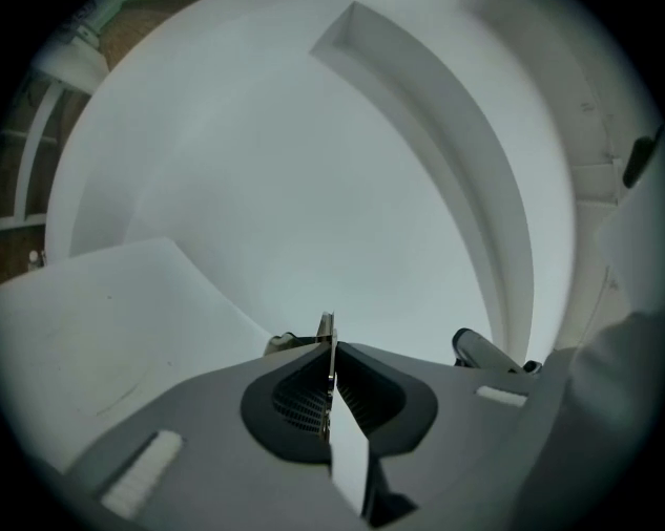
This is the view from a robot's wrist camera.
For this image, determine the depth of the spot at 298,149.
~31.5 cm.
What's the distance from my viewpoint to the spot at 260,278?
~35.3 cm.
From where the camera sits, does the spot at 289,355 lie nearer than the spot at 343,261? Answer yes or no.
Yes.
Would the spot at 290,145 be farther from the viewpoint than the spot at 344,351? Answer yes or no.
Yes.
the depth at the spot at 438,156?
~35.4 cm.
